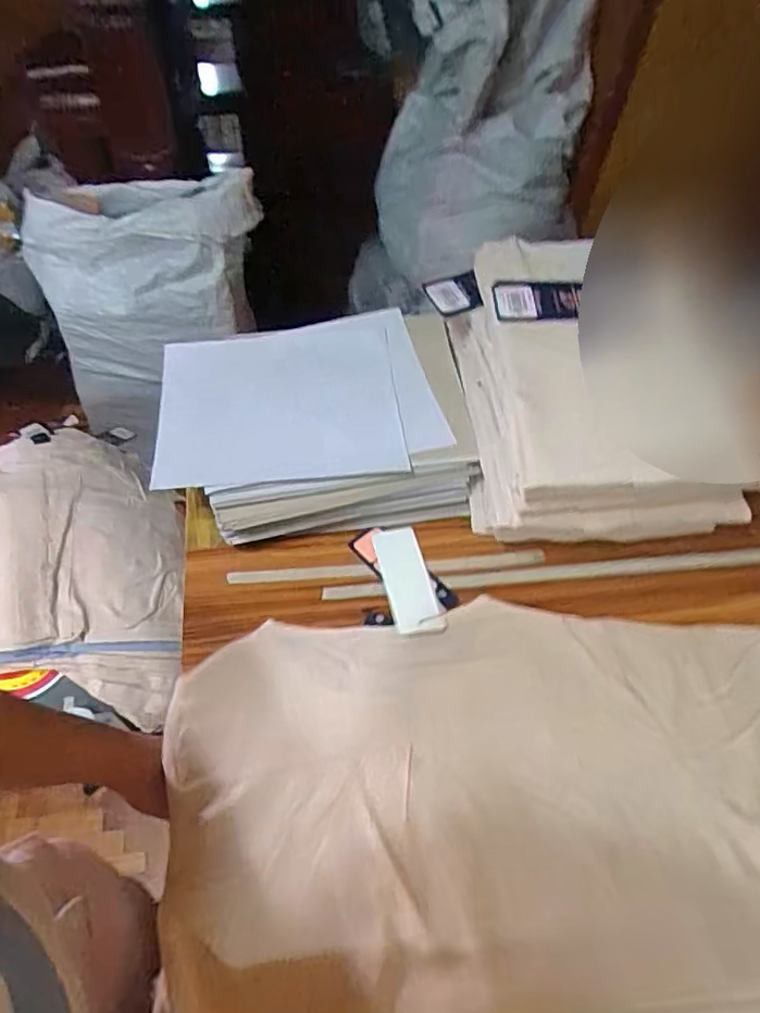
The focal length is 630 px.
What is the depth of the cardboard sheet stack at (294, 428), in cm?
68.5
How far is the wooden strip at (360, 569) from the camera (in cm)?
63.6
